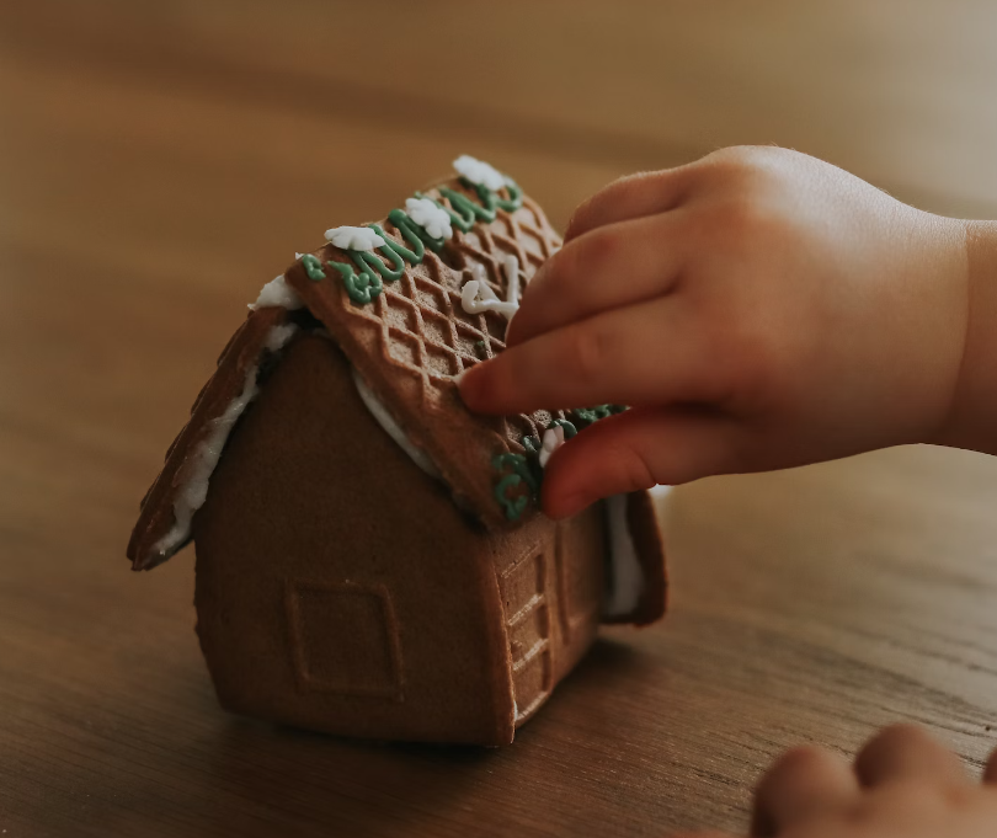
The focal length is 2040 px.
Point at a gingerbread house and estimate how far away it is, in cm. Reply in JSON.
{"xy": [394, 492], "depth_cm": 36.1}
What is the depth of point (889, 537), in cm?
46.7
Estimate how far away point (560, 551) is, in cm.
39.0
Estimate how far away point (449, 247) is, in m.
0.389
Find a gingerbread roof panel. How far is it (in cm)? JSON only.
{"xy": [436, 329], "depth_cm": 37.2}
